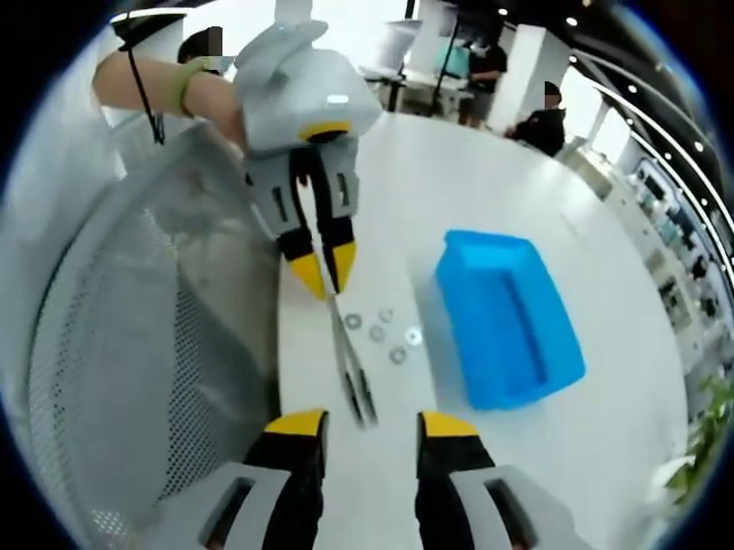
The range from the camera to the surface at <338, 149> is 0.157 m.
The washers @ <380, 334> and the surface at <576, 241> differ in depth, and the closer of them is the washers @ <380, 334>.
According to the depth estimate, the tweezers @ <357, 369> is 0.195 m from the camera.
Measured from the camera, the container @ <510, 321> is 0.235 m away.
